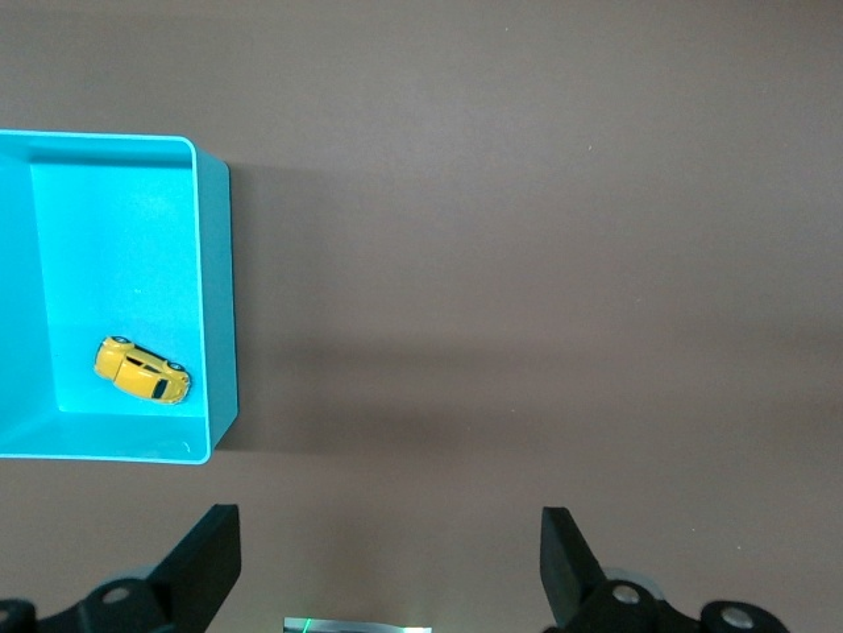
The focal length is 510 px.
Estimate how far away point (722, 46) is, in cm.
52.1
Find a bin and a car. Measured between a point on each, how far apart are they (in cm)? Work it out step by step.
Bin: pixel (212, 292), depth ≈ 51.3 cm
Car: pixel (142, 371), depth ≈ 55.9 cm
Offset across the image ≈ 12.8 cm
Depth offset = 55.9 - 51.3 = 4.6 cm
Straight-line distance = √(offset across the image² + depth offset²) = √(12.8² + 4.6²) = 13.6 cm
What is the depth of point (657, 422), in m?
0.604
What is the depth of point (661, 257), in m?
0.565
